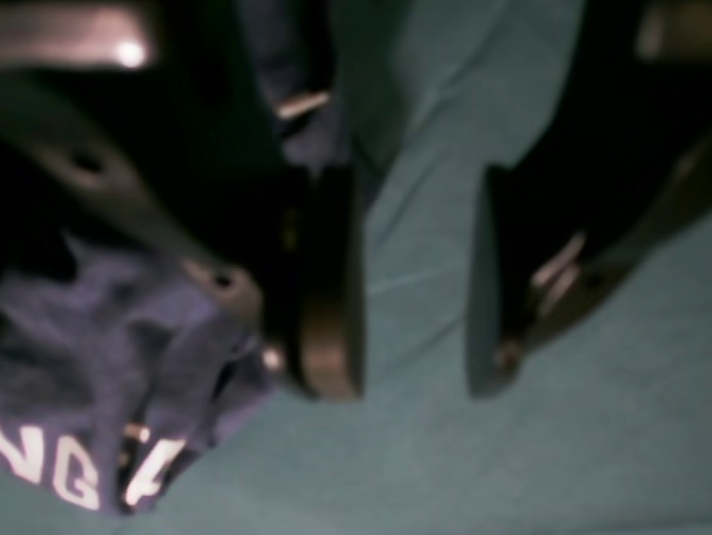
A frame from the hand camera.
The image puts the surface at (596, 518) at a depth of 22.9 cm.
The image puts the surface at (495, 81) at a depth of 19.9 cm.
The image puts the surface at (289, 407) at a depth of 24.8 cm.
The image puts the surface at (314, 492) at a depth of 25.5 cm.
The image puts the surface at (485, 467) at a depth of 23.5 cm.
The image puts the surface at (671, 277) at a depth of 20.2 cm.
